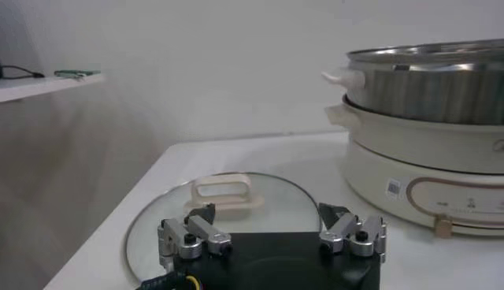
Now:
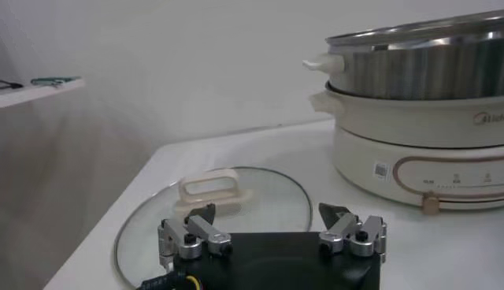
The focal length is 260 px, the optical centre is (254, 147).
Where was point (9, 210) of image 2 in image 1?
[19, 196]
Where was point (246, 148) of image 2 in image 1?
[257, 154]
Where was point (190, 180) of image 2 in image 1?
[203, 183]
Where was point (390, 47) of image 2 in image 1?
[411, 68]
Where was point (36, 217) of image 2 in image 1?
[44, 205]
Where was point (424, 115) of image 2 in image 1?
[442, 137]
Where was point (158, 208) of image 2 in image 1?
[168, 206]
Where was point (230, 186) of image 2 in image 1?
[242, 191]
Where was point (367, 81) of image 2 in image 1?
[386, 99]
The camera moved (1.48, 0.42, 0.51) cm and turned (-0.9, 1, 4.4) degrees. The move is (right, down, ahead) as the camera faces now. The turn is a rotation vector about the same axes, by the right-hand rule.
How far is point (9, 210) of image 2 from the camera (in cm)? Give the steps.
In image 1: (19, 196)
Lens distortion: small
Corrected for the turn = (19, 196) rotated by (0.9, -1, -4.4) degrees = (16, 211)
Shift in x = 16 - 9 = 7 px, too small to triangulate
Depth by eye ~ 79.0 cm
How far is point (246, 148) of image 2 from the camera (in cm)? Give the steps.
In image 1: (257, 154)
Lens distortion: small
Corrected for the turn = (257, 154) rotated by (0.9, -1, -4.4) degrees = (253, 150)
Shift in x = 253 - 246 = 7 px, too small to triangulate
Depth by eye ~ 61.1 cm
